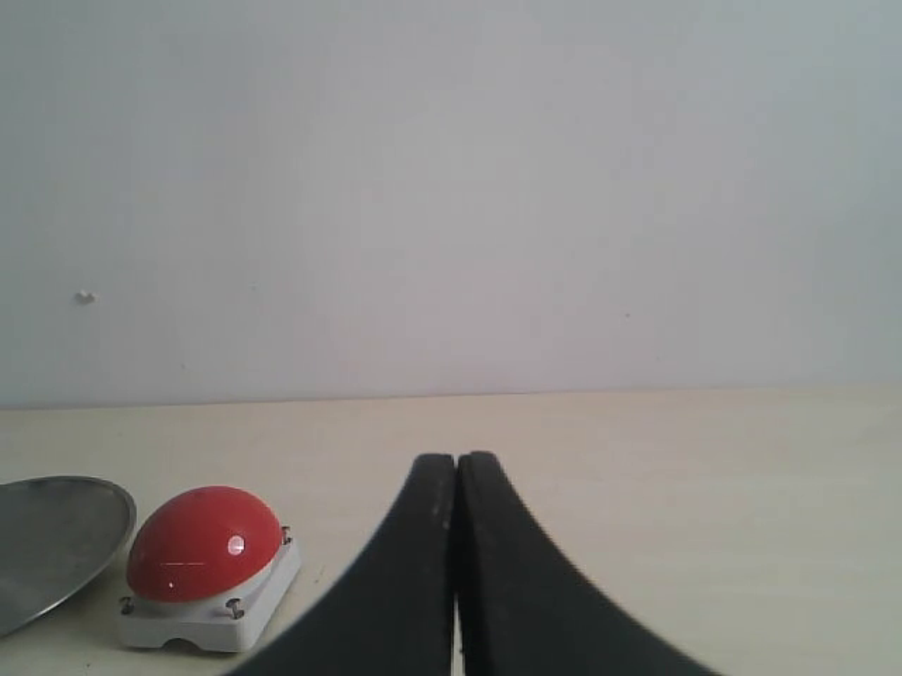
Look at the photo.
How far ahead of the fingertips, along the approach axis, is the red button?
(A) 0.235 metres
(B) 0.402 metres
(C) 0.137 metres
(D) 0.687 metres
(A) 0.235 metres
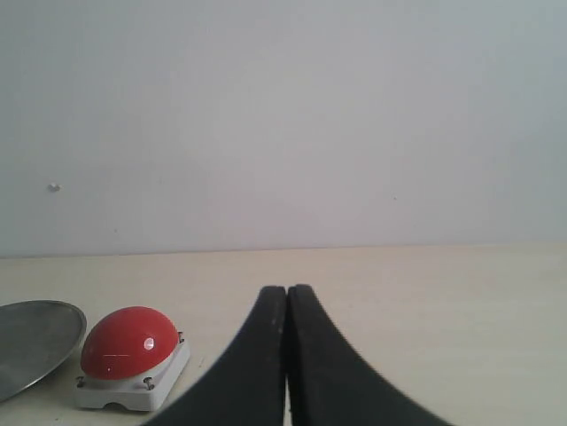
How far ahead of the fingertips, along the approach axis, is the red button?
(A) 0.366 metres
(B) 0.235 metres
(B) 0.235 metres
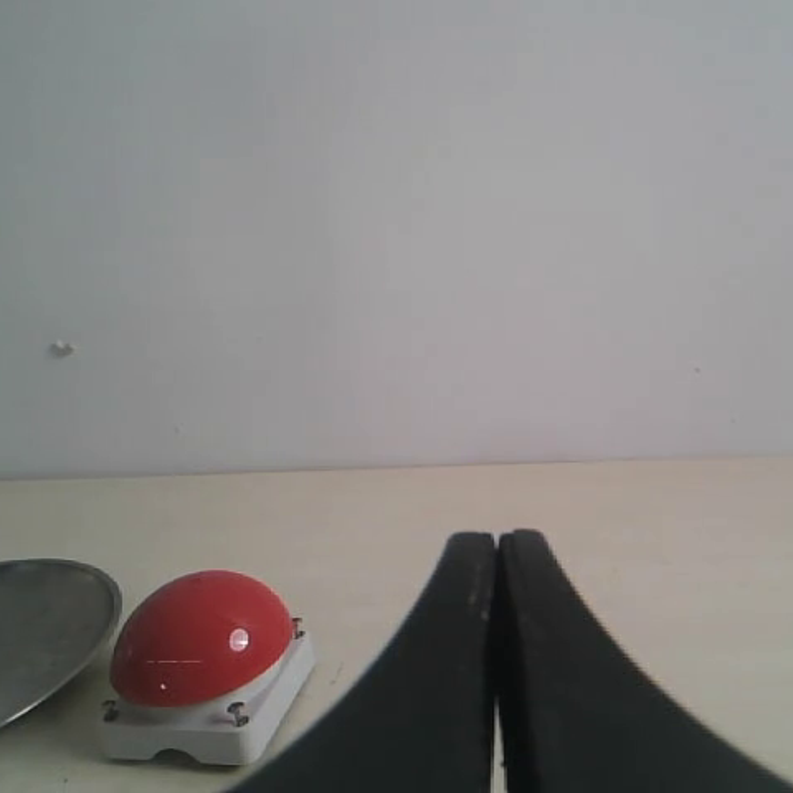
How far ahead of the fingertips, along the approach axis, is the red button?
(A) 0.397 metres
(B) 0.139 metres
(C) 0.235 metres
(C) 0.235 metres
